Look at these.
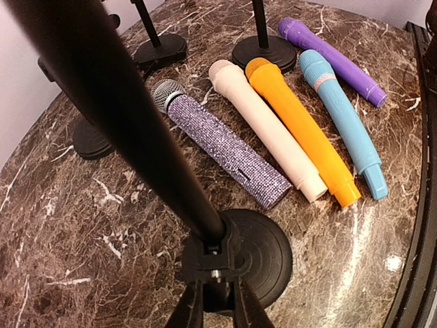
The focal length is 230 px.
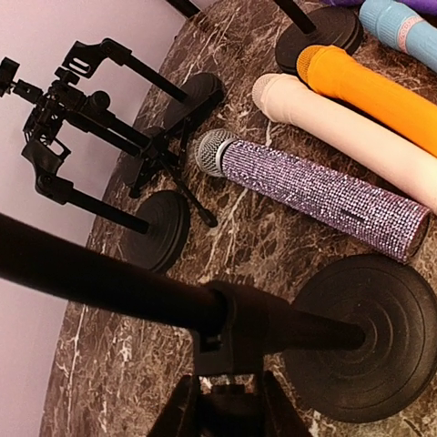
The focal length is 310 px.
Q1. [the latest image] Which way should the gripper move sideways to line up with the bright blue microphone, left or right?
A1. right

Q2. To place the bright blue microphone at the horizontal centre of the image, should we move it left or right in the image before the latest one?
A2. left

